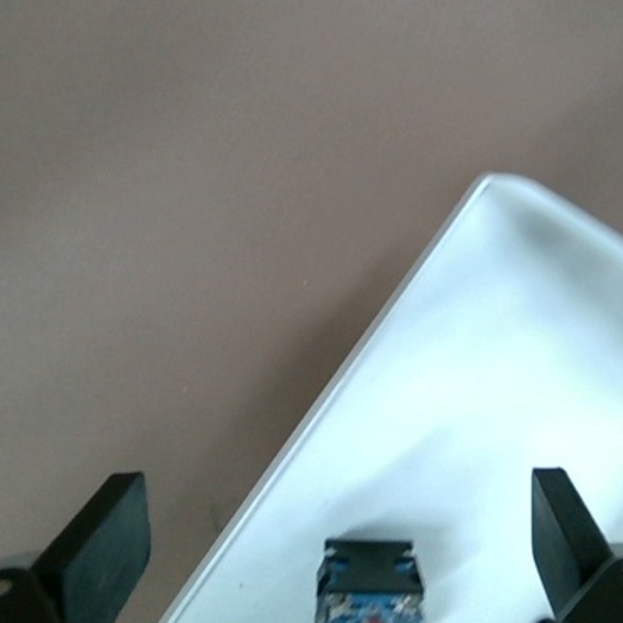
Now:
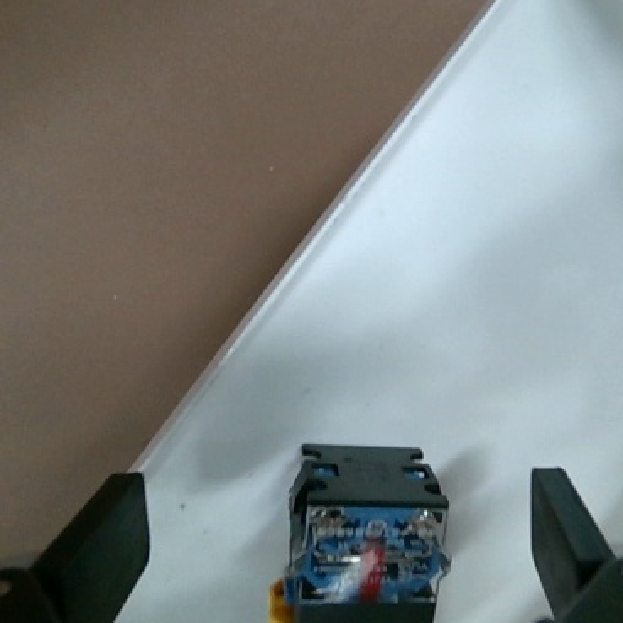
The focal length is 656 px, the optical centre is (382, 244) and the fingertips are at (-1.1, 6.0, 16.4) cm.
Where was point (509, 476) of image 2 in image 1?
[478, 560]
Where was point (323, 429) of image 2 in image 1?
[340, 529]
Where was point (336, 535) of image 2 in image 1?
[345, 614]
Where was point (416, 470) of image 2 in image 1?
[405, 561]
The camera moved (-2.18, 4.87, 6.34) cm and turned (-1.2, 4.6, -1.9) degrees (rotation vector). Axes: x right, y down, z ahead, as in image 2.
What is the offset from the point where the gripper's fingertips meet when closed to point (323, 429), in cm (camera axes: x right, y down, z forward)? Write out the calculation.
Same point in image 1: (340, 529)
Lens distortion: small
Without the rotation = (340, 529) rotated by (1.2, -4.6, 1.9) degrees = (278, 513)
Disparity in y = 513 - 429 = 84 px
Pixels from centre = 513 - 244 = 269 px
Depth = (focal length · move down - pixels from centre · move ahead) / disparity = (656 · 4.87 - 269 · 6.34) / 84 = (3194.72 - 1705.46) / 84 = 1489.26 / 84 = 17.7 cm
Right of the camera = (x - centre x) · depth / focal length = (323 - 382) · 17.7 / 656 = -1.6 cm
Down from the camera = (y - centre y) · depth / focal length = (429 - 244) · 17.7 / 656 = 5.0 cm
From the fingertips = (right, down, depth) - fingertips = (-1.6, 5.0, 17.7) - (-1.1, 6.0, 16.4) = (-0.5, -1.0, 1.3) cm
Between the fingers? maybe
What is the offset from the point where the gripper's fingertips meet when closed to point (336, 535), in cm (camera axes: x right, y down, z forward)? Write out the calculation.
Same point in image 1: (345, 614)
Lens distortion: small
Without the rotation = (345, 614) rotated by (1.2, -4.6, 1.9) degrees = (281, 597)
Disparity in y = 597 - 535 = 62 px
Pixels from centre = 597 - 244 = 353 px
Depth = (focal length · move down - pixels from centre · move ahead) / disparity = (656 · 4.87 - 353 · 6.34) / 62 = (3194.72 - 2238.02) / 62 = 956.7 / 62 = 15.4 cm
Right of the camera = (x - centre x) · depth / focal length = (336 - 382) · 15.4 / 656 = -1.1 cm
Down from the camera = (y - centre y) · depth / focal length = (535 - 244) · 15.4 / 656 = 6.8 cm
From the fingertips = (right, down, depth) - fingertips = (-1.1, 6.8, 15.4) - (-1.1, 6.0, 16.4) = (0.0, 0.8, -1.0) cm
Between the fingers? yes
